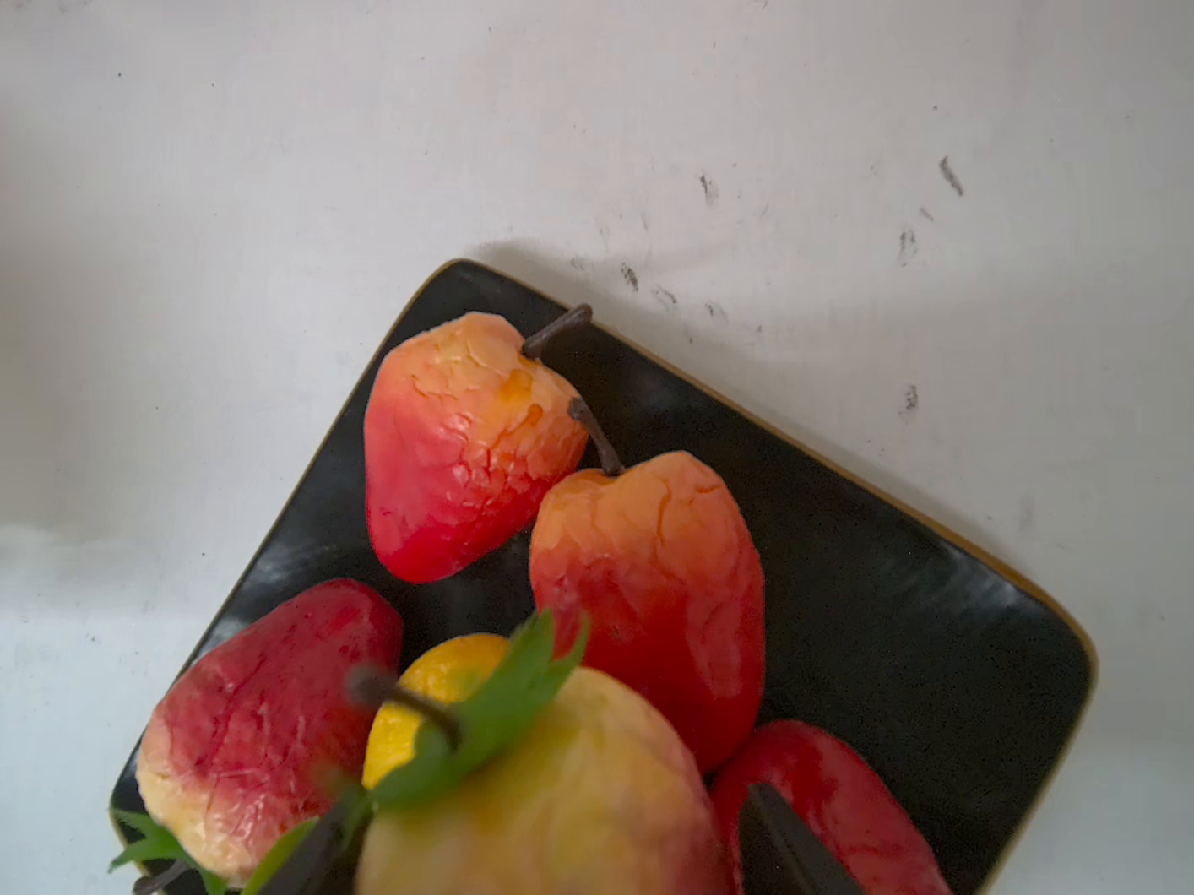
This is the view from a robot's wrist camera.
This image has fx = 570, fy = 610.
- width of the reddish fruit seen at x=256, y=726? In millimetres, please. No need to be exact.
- 45 millimeters.
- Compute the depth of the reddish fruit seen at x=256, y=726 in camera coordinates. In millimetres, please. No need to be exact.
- 139 millimeters.
